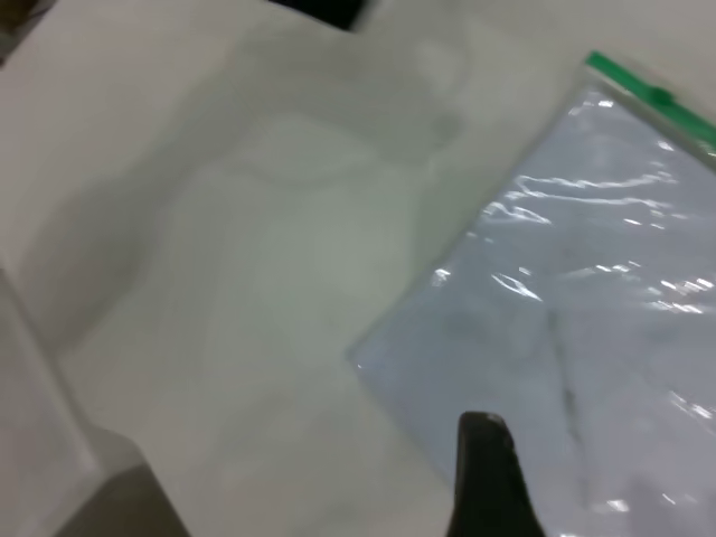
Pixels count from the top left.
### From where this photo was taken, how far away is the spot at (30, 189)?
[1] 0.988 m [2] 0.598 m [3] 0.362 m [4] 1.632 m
2

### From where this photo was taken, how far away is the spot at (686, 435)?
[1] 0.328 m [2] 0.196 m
1

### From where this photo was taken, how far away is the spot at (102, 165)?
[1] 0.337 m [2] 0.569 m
2

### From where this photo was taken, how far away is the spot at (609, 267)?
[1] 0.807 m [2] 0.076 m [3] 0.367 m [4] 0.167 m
3

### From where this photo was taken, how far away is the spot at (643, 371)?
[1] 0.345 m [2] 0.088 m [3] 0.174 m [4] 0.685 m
1

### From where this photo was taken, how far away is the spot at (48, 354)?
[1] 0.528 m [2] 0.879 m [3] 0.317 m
1

